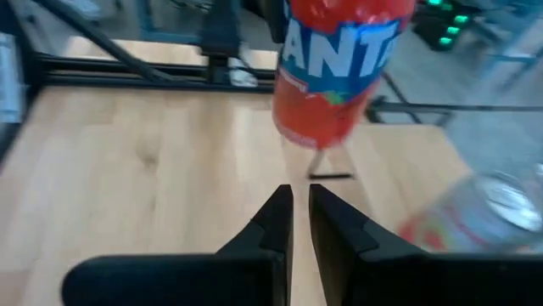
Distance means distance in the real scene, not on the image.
| pixel column 43, row 281 to pixel column 435, row 31 straight line | 141in |
| pixel column 43, row 281 depth | 14in |
| pixel column 221, row 90 distance from viewpoint | 25in |
